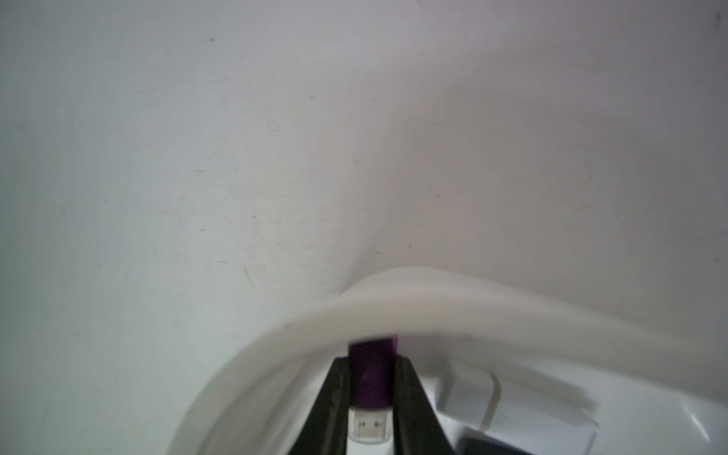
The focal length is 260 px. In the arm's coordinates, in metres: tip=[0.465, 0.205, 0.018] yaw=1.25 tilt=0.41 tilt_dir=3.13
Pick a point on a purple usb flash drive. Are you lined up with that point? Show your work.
Purple usb flash drive: at (372, 377)
Where the gripper would land: (364, 372)
Offset right in the picture ≈ 0.004 m
Offset up in the picture ≈ 0.004 m
Picture right, in the arm's axes = (cos(yaw), sin(yaw)) = (cos(1.25), sin(1.25)) = (0.315, 0.949)
Picture up, in the arm's axes = (-sin(yaw), cos(yaw)) = (-0.949, 0.315)
Move = offset right × picture right + offset up × picture up = 0.004 × (0.315, 0.949) + 0.004 × (-0.949, 0.315) = (-0.003, 0.005) m
Target = tip + move = (0.465, 0.205) + (-0.003, 0.005) = (0.462, 0.210) m
Length of the move = √((-0.003)² + 0.005²) = 0.006 m
Lined up (within 0.02 m)? 0.006 < 0.02, so yes
